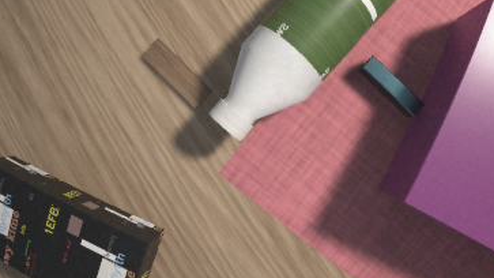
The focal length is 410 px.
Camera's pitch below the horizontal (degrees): 86°
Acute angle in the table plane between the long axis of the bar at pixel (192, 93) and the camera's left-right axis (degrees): 44°
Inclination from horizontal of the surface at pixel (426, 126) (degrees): 90°
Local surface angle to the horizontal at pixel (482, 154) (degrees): 0°
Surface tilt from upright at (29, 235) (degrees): 90°
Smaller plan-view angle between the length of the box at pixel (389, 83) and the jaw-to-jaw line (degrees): 40°
